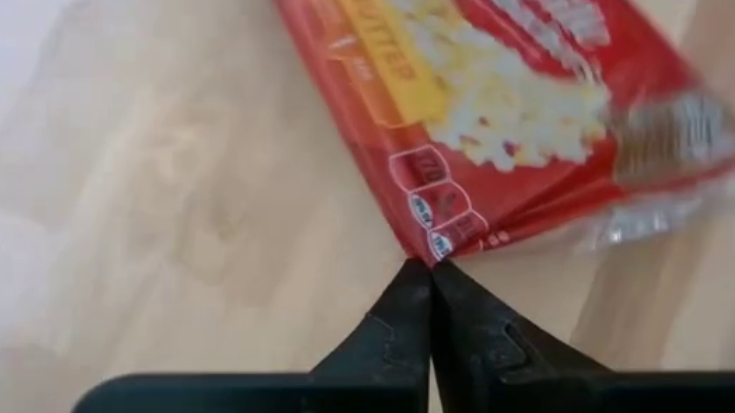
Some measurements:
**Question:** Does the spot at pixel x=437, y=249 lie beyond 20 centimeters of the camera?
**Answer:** No

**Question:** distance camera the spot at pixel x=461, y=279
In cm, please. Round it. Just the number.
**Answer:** 9

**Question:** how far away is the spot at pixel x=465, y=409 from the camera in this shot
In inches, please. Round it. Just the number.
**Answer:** 3

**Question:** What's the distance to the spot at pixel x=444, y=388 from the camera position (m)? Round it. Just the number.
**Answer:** 0.09

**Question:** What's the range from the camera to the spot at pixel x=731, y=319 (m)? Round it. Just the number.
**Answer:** 0.13

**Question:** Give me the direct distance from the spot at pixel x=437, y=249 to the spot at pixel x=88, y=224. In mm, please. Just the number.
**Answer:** 141

